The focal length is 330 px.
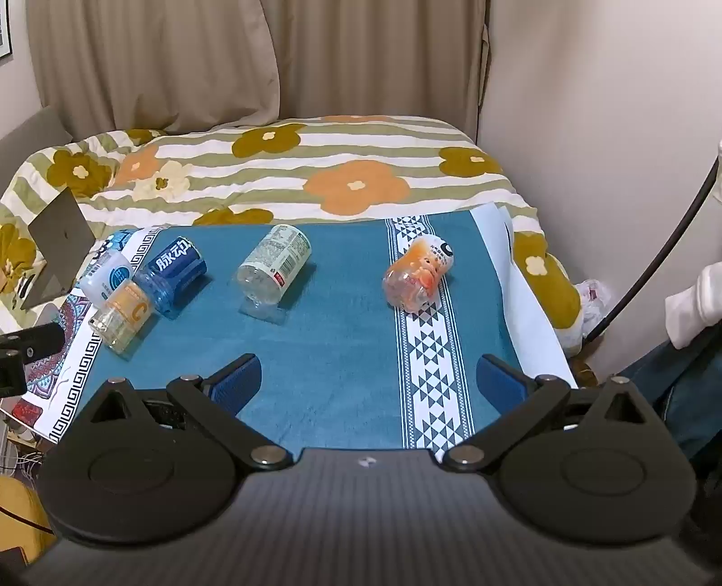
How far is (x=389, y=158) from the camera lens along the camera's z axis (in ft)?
3.373

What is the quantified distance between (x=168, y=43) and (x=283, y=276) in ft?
4.645

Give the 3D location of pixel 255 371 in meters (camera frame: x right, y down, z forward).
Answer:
(-0.040, 0.035, 0.116)

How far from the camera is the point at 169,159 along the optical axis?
42.63 inches

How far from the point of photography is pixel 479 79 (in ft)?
4.044

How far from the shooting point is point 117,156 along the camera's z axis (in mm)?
1132

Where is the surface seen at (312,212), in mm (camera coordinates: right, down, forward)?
(-135, -164, 844)

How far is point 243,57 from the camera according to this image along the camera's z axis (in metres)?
1.108

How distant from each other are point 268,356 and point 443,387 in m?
0.188

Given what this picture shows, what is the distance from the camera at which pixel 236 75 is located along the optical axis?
1.170 metres

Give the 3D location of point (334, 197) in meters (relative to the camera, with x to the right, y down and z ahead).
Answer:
(-0.083, -0.214, 0.889)

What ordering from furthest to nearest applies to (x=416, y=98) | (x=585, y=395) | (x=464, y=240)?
(x=416, y=98) > (x=464, y=240) > (x=585, y=395)

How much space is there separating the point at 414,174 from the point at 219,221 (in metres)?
0.570

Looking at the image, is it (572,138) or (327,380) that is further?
(572,138)

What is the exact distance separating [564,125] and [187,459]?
1.085 meters

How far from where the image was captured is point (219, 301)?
40.2 centimetres

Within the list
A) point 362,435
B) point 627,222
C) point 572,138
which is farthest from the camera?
point 572,138

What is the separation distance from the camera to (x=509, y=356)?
0.343 metres

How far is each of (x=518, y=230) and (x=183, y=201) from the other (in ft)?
3.073

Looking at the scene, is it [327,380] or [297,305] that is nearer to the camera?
[327,380]

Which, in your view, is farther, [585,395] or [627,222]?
[627,222]

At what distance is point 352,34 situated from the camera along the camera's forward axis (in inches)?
45.65

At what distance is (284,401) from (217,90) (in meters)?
1.427
